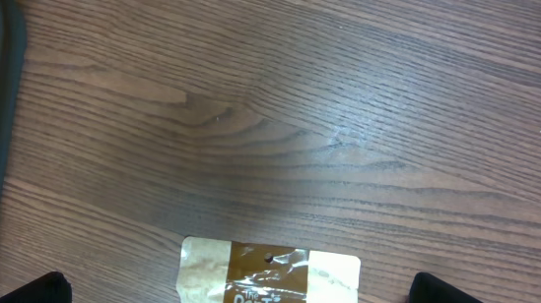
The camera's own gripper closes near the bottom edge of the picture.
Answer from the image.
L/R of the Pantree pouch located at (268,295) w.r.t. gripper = right
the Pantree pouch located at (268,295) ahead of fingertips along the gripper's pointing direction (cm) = 12.9
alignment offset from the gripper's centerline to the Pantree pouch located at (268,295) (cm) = right: 3.0, down: 13.7
